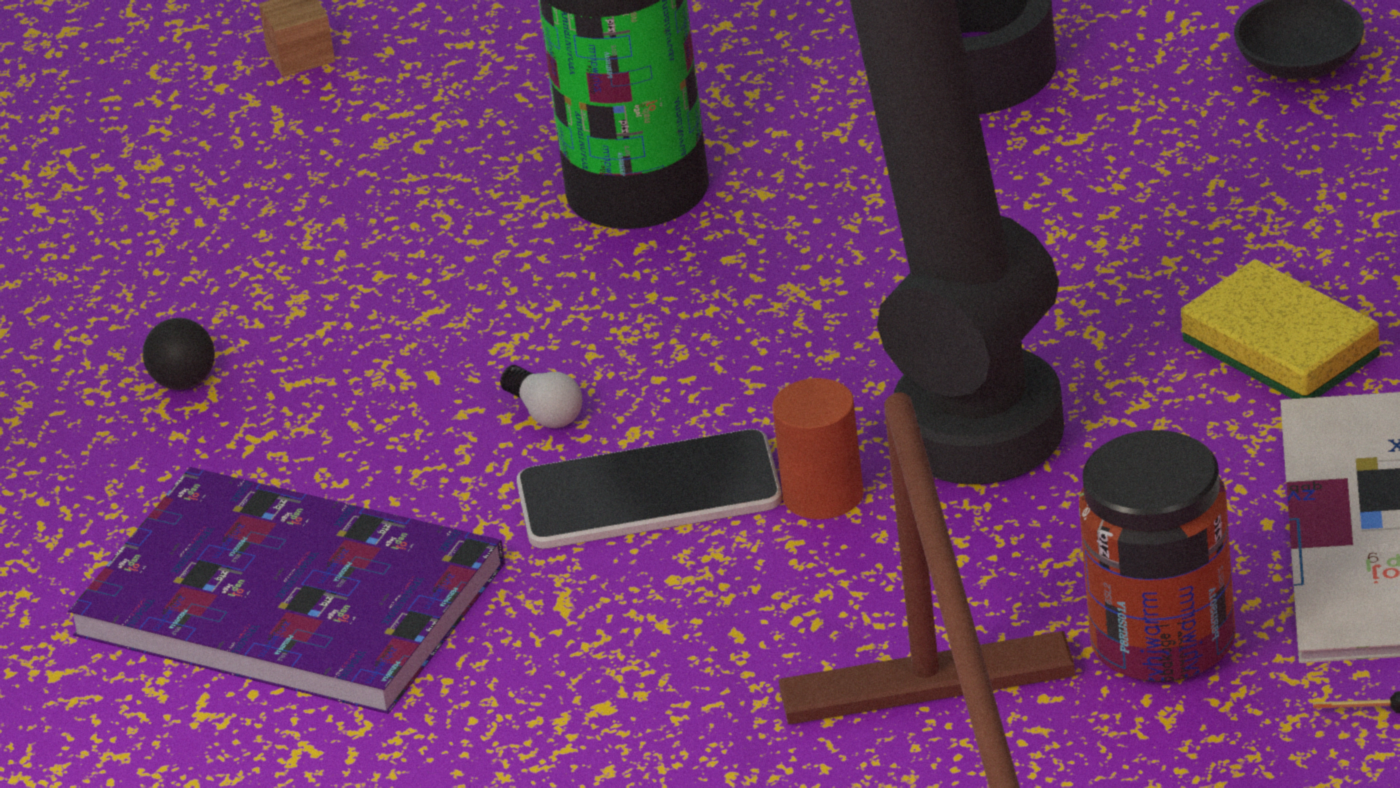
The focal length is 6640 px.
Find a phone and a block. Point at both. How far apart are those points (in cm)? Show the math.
Phone: pixel (648, 488), depth ≈ 379.8 cm
Block: pixel (296, 34), depth ≈ 417.1 cm
Difference in the image plane ≈ 35.8 cm
Depth difference = 417.1 - 379.8 = 37.3 cm
Distance = sqrt(difference in the image plane^2 + depth difference^2) = sqrt(35.8^2 + 37.3^2) = 51.7 cm
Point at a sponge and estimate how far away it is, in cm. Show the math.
Location: (1280, 331)
Edges: (1205, 293), (1355, 370)
Size in pixels = sqrt((1355 - 1205)^2 + (370 - 293)^2) = 169 px
Physical size ≈ 10.3 cm
Depth = focal length * physical size / size in pixels = 6640 * 10.3 / 169 = 404.7 cm
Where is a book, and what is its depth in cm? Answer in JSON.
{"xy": [288, 589], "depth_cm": 374.2}
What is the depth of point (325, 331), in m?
3.965
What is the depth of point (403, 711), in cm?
367.5
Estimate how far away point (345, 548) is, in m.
3.766
